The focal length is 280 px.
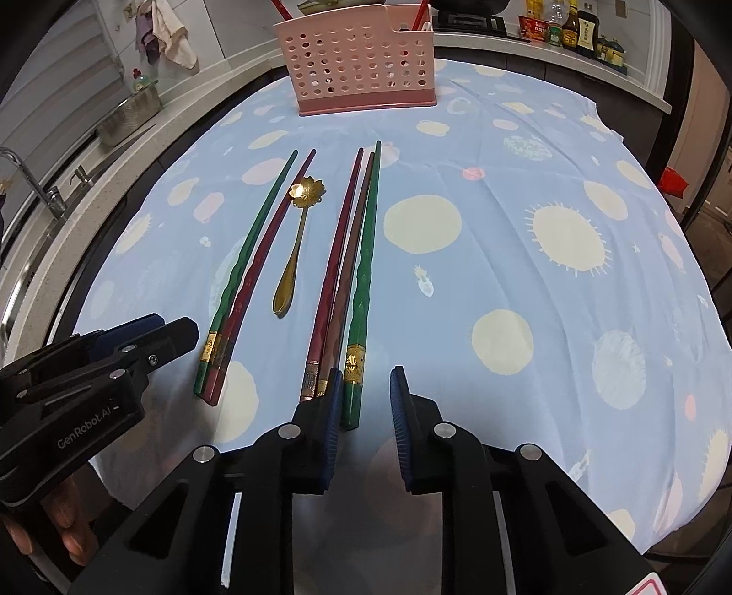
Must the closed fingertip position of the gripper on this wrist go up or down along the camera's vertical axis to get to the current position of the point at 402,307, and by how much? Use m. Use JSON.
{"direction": "up", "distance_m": 0.037}

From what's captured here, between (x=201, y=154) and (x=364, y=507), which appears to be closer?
(x=364, y=507)

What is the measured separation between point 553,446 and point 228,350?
17.9 cm

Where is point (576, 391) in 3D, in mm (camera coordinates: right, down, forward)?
(105, 42, 109)

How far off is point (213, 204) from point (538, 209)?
28.2cm

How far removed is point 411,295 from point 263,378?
0.090 metres

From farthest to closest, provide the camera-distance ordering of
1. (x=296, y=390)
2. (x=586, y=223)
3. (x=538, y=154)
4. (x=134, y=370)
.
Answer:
(x=538, y=154), (x=586, y=223), (x=296, y=390), (x=134, y=370)

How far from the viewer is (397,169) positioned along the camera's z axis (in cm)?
21.1

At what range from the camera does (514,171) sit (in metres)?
0.195

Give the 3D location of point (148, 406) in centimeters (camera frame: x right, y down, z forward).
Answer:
(-14.6, 6.6, 13.8)

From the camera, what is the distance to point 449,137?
232 mm

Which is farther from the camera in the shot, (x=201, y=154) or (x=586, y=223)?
(x=201, y=154)

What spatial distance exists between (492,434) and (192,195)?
0.343 meters

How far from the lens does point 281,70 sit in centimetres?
59.2

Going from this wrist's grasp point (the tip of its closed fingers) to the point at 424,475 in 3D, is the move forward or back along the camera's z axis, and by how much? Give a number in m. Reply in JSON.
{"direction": "back", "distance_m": 0.066}

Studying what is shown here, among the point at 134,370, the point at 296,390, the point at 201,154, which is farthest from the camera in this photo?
the point at 201,154

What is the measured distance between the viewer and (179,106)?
42.7 cm

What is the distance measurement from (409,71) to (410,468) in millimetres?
376

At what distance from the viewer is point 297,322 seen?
153 millimetres

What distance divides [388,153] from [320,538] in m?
0.278

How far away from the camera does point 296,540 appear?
0.095 meters

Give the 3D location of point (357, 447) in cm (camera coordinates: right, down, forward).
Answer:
(-0.5, 6.2, 11.6)

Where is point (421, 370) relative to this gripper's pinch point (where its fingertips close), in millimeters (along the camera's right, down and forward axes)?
(24, -7, 1)

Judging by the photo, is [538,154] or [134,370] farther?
[538,154]

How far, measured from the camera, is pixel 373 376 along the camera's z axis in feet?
0.434

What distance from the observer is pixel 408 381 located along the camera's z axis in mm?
128

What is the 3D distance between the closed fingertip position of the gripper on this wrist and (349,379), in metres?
0.010
